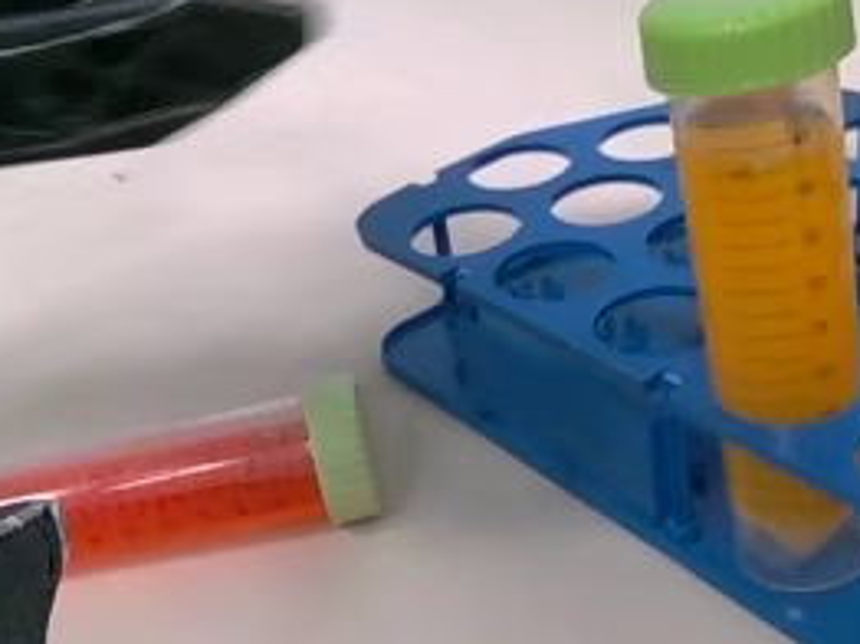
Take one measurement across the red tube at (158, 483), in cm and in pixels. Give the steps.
Real size ~ 2.8 cm
Endpoints: (145, 437), (178, 555)
Apparent size = sqrt((178 - 145)**2 + (555 - 437)**2) = 123 px
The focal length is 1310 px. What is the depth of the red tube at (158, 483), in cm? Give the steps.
Distance = focal length * real size / apparent size = 1310 * 2.8 / 123 = 29.8 cm
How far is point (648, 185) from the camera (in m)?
0.32
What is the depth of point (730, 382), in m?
0.23
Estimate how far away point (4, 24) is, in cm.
18.4
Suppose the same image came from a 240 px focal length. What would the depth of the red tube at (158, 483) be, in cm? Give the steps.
Distance = focal length * real size / apparent size = 240 * 2.8 / 123 = 5.5 cm
